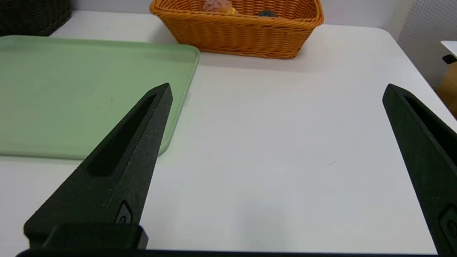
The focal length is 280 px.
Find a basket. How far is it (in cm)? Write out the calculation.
Location: (244, 33)
Endpoints: (150, 11), (320, 24)
Apparent span = sqrt((320 - 150)**2 + (24 - 11)**2) = 170 px
Real span ~ 27.2 cm
Distance from the camera = focal length * real span / apparent span = 280 * 27.2 / 170 = 44.8 cm
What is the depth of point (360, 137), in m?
0.367
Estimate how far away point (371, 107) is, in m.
0.418
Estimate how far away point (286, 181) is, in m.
0.307
